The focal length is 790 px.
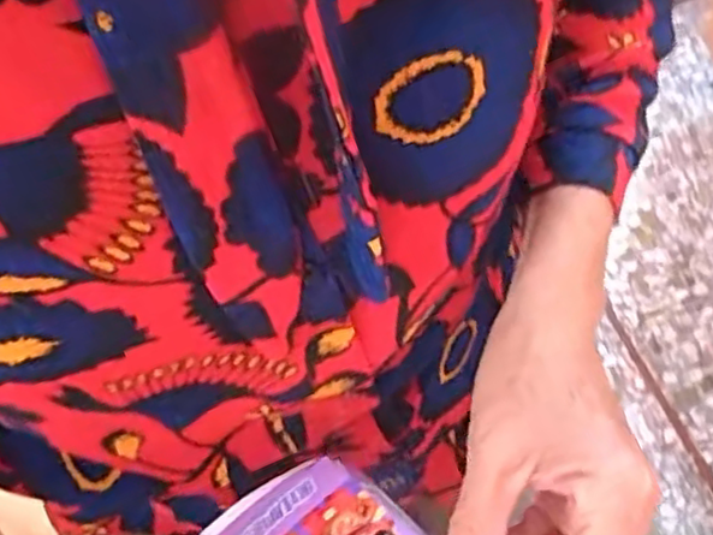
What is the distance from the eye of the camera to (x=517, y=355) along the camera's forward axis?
10.94 inches

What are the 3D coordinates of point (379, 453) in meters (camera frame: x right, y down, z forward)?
(0.014, 0.098, 0.400)

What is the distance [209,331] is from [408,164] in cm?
9.3

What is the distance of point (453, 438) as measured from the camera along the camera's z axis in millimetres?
497

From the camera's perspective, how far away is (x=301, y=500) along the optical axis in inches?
12.64

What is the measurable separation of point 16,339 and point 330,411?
0.489ft

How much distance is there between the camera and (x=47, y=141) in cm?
22.6

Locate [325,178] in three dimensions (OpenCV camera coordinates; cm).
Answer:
(-0.8, -2.8, 27.0)

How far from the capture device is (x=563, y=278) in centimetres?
29.2

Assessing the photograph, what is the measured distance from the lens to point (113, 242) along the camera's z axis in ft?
0.822

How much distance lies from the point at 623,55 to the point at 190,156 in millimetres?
198

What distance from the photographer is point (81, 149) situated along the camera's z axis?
0.231m

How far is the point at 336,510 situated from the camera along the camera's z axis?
31.2 cm

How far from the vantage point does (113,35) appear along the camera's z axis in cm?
21.3

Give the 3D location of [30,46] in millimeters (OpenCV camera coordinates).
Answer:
(-77, -52, 210)
